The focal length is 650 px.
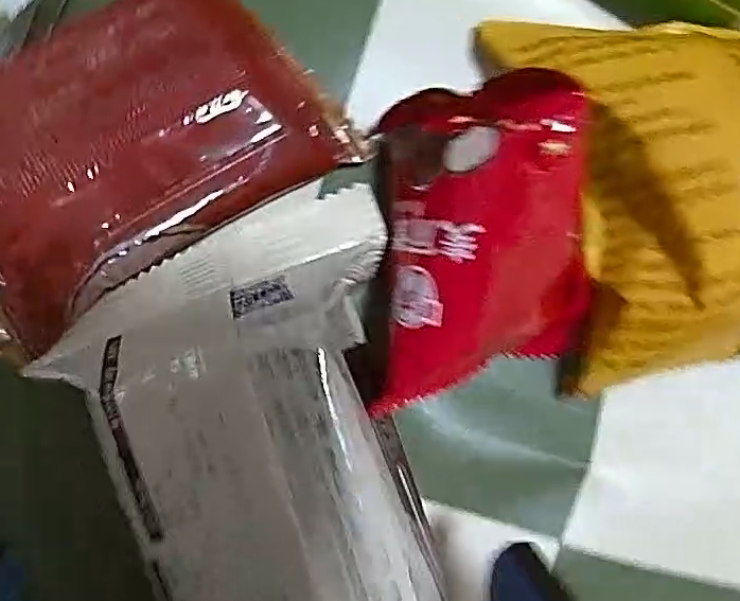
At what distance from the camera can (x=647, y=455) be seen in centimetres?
13.7

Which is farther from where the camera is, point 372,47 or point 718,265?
point 372,47

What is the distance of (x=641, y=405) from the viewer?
5.44 inches

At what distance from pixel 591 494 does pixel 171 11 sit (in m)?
0.14

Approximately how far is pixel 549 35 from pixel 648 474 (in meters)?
0.10

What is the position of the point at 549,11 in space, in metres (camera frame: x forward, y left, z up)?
(0.149, -0.047, 0.072)

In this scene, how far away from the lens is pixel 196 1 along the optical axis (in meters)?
0.13

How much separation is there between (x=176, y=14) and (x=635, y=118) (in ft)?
0.32

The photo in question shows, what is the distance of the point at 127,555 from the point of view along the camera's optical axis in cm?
13.2

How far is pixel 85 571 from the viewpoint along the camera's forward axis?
13.0 cm

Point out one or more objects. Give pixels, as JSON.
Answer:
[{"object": "dark red packet", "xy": [111, 127]}, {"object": "long white packet", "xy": [292, 498]}]

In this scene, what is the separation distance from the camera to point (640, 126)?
0.12 metres

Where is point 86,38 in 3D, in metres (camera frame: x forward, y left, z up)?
(0.126, 0.059, 0.059)

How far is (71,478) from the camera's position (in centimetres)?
13.2

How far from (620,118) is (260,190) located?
2.83 inches

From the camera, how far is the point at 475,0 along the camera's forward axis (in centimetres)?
14.7
